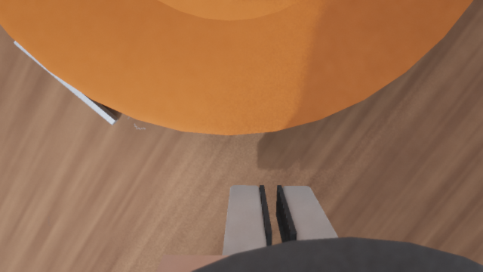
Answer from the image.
How far is the spot at pixel (373, 119) laterally from where the fingertips are, in inches? Answer in a sentence.
Answer:
Compared with the fingertips, the spot at pixel (373, 119) sits off to the side by 1.7 inches to the right.
aligned with the driver bit within 1 inch? (Y/N)
Answer:
N
Is the spot at pixel (45, 86) leftward or rightward of the gripper? Answer in a sentence.
Answer:
Relative to the end effector, the spot at pixel (45, 86) falls on the left.
left or right of the jaws: the spot at pixel (211, 196)
Answer in a sentence.
Answer:
Measured against the claw, the spot at pixel (211, 196) lies left.
Along the approach axis only, how far from the fingertips to the driver bit, in inches? Answer in a sentence.
Answer:
The approach-axis offset between the TCP and the driver bit is 0.4 inches.
